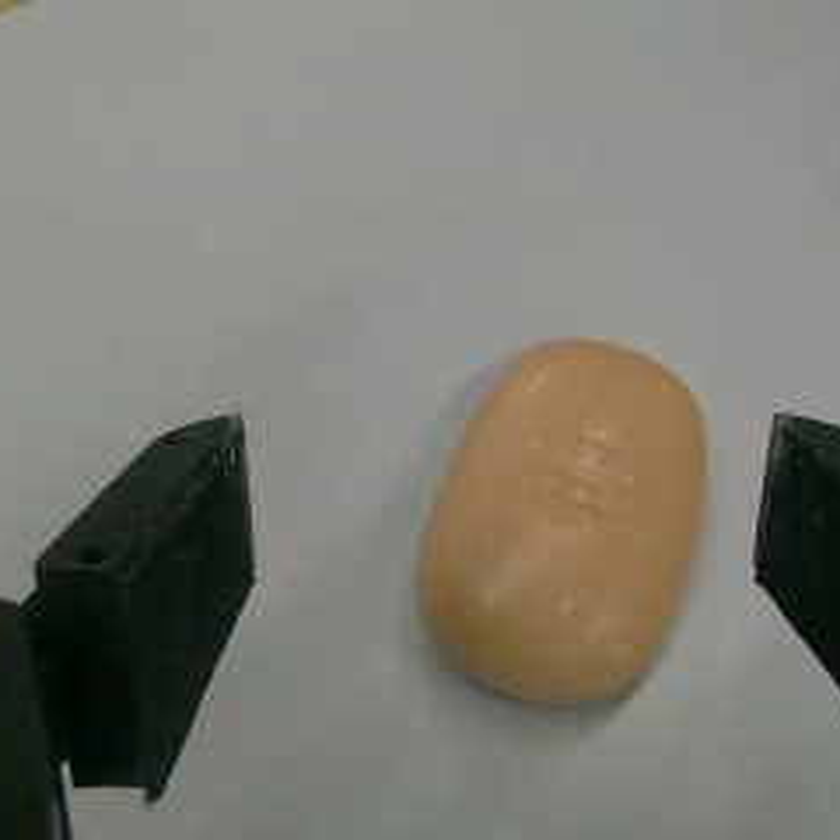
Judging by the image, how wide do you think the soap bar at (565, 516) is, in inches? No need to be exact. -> 2 inches
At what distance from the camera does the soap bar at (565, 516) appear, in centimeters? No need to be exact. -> 17 centimeters
